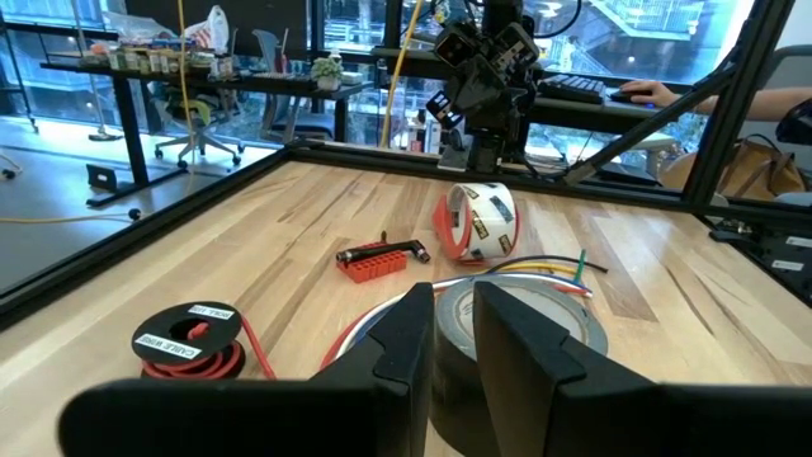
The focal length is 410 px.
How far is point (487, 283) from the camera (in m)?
0.103
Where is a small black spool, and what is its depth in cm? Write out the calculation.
Position in the image: (161, 343)
Endpoints: (132, 340), (235, 340)
Size in pixels = 235 - 132 = 103 px
True size: about 6.5 cm
Depth = focal length * true size / size in pixels = 410 * 6.5 / 103 = 25.9 cm
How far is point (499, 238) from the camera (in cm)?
42.2
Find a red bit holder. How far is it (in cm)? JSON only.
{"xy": [378, 265], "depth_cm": 42.8}
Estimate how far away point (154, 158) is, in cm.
336.2
